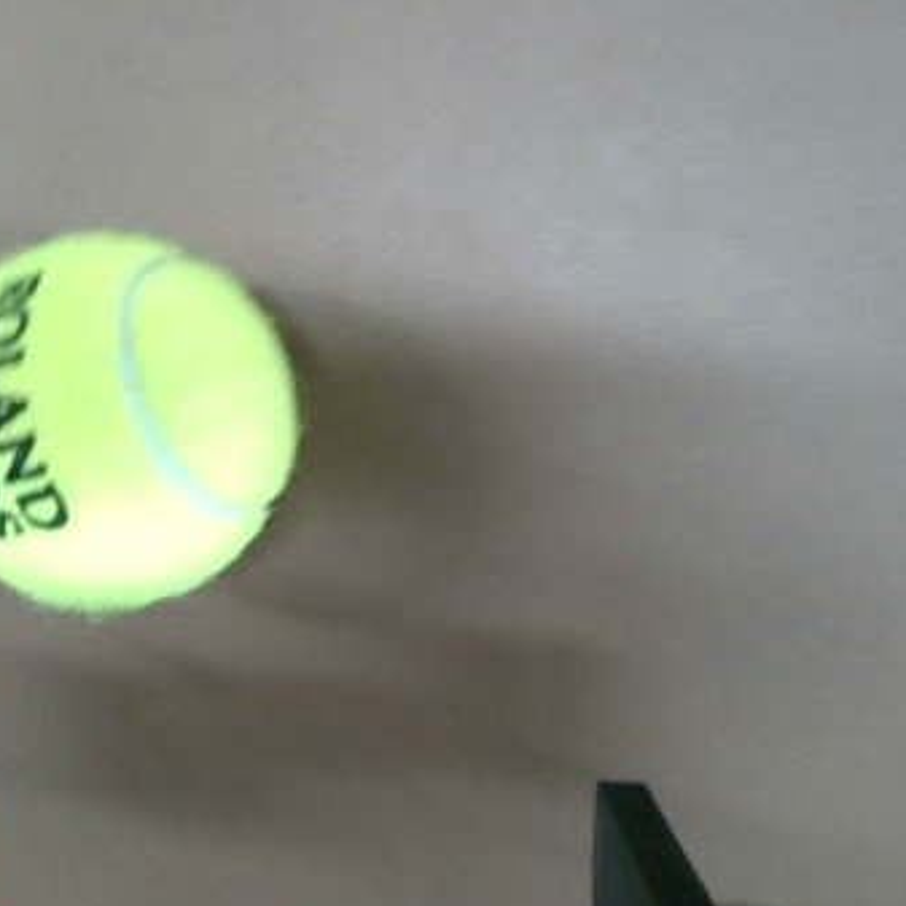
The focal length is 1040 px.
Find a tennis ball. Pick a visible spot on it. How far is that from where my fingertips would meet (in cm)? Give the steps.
Where the fingertips would meet: at (298, 807), depth ≈ 16.4 cm
Tennis ball: at (106, 426), depth ≈ 15.9 cm
Ahead = object depth − fingertip depth = 15.9 − 16.4 = -0.5 cm
Right of the fingertips ≈ -2.9 cm
Down from the fingertips ≈ -6.0 cm
Straight-line distance = √(ahead² + right² + down²) = √((-0.5)² + (-2.9)² + (-6.0)²) = 6.7 cm
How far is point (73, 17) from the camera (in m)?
0.216
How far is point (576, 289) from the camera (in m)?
0.211
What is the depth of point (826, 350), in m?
0.207
